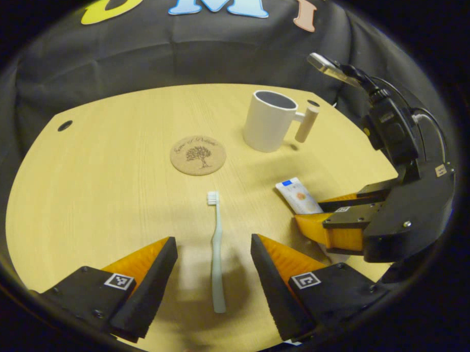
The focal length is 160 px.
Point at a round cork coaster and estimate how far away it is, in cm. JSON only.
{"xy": [196, 152], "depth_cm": 28.8}
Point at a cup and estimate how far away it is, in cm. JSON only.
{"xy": [274, 112], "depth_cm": 23.7}
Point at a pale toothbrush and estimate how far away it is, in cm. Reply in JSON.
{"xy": [212, 194], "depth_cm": 23.0}
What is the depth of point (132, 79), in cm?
52.0
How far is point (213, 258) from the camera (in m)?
0.166
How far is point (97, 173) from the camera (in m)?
0.244
